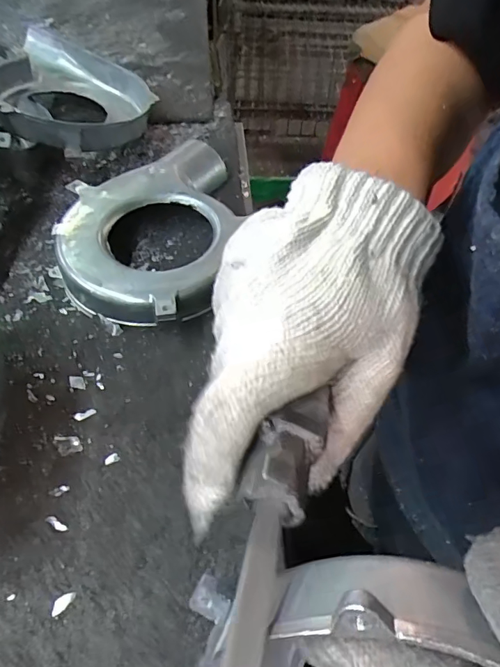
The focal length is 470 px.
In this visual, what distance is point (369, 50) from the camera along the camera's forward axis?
1.09 m

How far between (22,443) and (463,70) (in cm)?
33.3

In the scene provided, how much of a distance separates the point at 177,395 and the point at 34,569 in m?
0.12

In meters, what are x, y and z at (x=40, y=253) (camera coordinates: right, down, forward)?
(-0.171, -0.065, 0.382)

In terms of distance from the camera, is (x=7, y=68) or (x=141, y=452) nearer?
(x=141, y=452)

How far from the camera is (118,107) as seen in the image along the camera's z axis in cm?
48.9

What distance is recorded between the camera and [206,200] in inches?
15.06

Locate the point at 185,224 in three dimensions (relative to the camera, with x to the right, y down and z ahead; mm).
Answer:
(-56, -95, 408)

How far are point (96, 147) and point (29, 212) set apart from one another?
0.08 m

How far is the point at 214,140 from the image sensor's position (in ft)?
1.60

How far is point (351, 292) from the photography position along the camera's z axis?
0.575 ft

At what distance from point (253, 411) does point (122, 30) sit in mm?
622

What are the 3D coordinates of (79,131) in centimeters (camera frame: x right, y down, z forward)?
(-14.5, -17.2, 40.1)

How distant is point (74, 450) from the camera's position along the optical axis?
283mm

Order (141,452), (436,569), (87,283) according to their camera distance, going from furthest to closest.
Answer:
(87,283) → (141,452) → (436,569)

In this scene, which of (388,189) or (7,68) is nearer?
(388,189)

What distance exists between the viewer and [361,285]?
0.580 feet

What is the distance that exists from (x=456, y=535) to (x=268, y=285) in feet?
0.57

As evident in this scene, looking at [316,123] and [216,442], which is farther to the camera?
[316,123]

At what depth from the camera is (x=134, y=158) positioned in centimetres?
46.6

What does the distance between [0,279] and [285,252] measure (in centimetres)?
27.5

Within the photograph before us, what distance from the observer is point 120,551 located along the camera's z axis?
24.9 centimetres

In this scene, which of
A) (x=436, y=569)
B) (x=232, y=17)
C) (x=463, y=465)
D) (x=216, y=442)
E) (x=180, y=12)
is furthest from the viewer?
(x=232, y=17)
